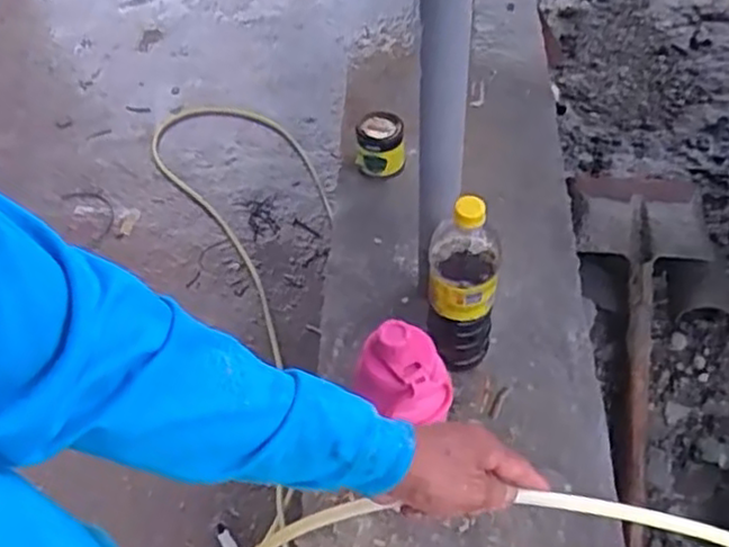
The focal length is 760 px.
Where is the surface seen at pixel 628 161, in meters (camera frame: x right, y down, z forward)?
(0.546, -0.232, 1.599)

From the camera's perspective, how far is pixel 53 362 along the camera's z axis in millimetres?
355

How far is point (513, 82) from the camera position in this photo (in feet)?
4.313

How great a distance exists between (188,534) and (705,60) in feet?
4.815

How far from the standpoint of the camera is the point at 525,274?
1.073 metres

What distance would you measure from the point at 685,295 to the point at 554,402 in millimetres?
489

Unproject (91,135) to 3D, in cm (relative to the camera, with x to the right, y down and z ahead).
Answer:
(-73.5, -37.1, 200.3)

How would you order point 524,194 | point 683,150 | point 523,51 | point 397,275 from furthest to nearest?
point 683,150, point 523,51, point 524,194, point 397,275

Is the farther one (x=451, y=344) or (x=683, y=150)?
(x=683, y=150)

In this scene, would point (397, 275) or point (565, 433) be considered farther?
point (397, 275)

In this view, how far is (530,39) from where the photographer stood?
1350 millimetres

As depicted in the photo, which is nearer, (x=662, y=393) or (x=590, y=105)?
(x=662, y=393)

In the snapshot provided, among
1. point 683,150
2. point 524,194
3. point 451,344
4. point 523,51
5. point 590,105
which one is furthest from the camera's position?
point 590,105

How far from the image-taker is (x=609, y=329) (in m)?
1.303

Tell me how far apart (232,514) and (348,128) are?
0.707 meters

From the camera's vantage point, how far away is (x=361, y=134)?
1.143 meters

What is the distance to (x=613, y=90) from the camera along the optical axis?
5.691 ft

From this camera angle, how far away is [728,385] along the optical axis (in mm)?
1219

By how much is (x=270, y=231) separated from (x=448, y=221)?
977mm

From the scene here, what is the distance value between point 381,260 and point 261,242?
0.719 metres

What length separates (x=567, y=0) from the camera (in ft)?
6.531

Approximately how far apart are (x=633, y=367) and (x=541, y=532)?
0.497m

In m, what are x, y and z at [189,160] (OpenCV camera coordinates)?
(-0.444, -0.287, 1.898)
